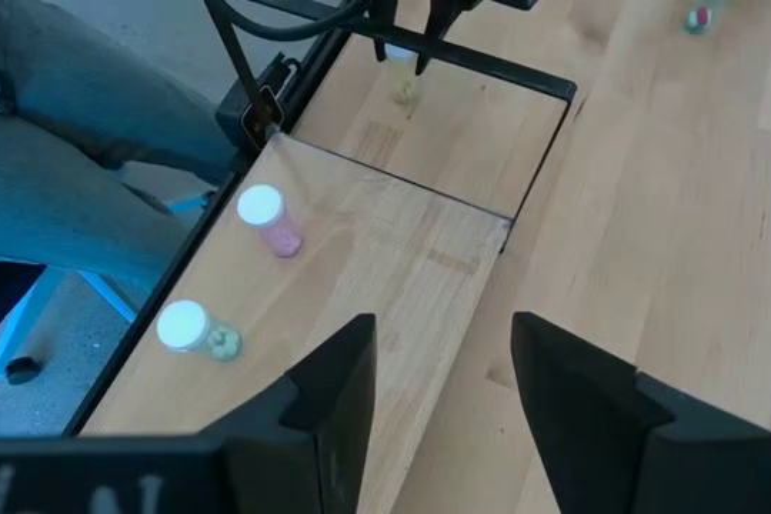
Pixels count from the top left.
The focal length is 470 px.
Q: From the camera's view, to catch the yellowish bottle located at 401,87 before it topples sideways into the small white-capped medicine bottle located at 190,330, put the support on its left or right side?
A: left
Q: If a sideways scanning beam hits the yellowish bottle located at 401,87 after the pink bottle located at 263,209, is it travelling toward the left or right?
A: right
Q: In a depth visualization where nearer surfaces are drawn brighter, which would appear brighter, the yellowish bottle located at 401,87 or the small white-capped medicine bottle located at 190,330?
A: the small white-capped medicine bottle
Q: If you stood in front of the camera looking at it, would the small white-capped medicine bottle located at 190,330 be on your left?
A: no
